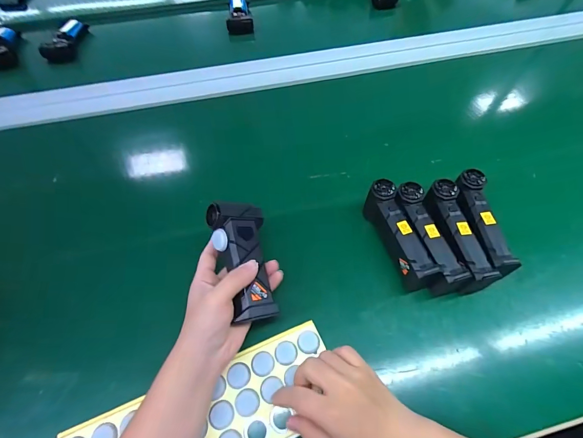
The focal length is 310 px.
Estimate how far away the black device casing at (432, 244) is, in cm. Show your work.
Edges: (399, 186), (458, 290)
True span ≈ 16.8 cm
Apparent span = √((458 − 399)² + (290 − 186)²) = 120 px
Depth = focal length × true span / apparent span = 310 × 16.8 / 120 = 43.4 cm
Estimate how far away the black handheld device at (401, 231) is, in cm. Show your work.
Edges: (373, 181), (428, 286)
True span ≈ 16.9 cm
Apparent span = √((428 − 373)² + (286 − 181)²) = 119 px
Depth = focal length × true span / apparent span = 310 × 16.9 / 119 = 44.0 cm
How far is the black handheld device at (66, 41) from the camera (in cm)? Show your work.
Edges: (47, 60), (88, 25)
True span ≈ 14.0 cm
Apparent span = √((88 − 47)² + (60 − 25)²) = 54 px
Depth = focal length × true span / apparent span = 310 × 14.0 / 54 = 80.4 cm
